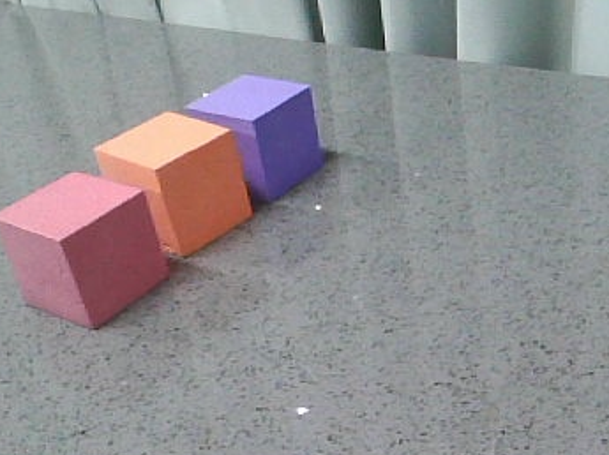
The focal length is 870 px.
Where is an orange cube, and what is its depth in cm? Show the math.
Position in the image: (180, 159)
Endpoints: (150, 120), (213, 238)
Apparent size = sqrt((213 - 150)^2 + (238 - 120)^2) = 134 px
True size ≈ 8.4 cm
Depth = focal length * true size / apparent size = 870 * 8.4 / 134 = 54.5 cm
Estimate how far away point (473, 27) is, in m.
0.75
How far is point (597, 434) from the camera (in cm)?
37.7
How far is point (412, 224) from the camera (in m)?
0.54
